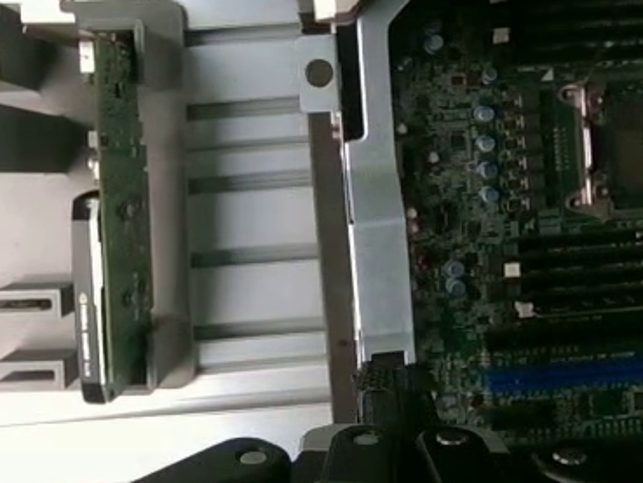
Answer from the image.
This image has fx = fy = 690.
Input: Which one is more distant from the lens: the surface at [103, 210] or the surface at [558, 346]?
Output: The surface at [558, 346].
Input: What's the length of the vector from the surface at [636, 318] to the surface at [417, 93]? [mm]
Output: 163mm.
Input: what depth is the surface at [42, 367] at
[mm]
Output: 356mm.
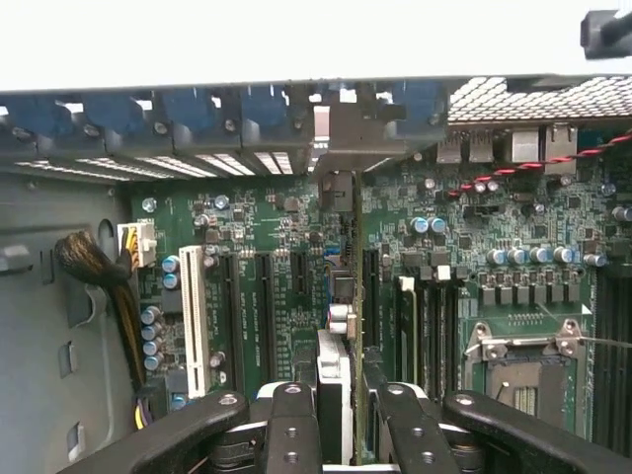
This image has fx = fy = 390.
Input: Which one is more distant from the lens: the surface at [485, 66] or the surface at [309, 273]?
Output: The surface at [309, 273].
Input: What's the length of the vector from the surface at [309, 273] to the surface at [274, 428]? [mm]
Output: 144mm.
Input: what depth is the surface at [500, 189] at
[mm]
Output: 227mm.
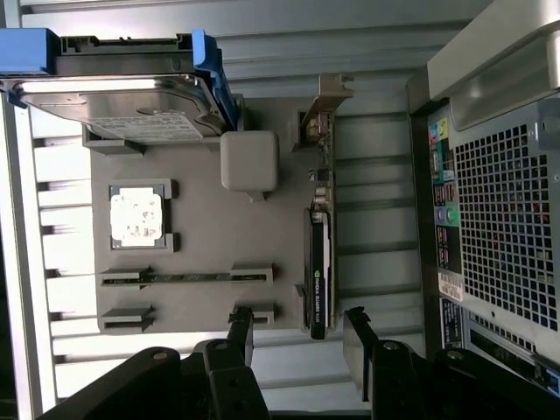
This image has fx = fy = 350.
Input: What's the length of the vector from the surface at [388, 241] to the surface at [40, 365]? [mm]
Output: 343mm.
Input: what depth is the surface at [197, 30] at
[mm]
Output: 149mm.
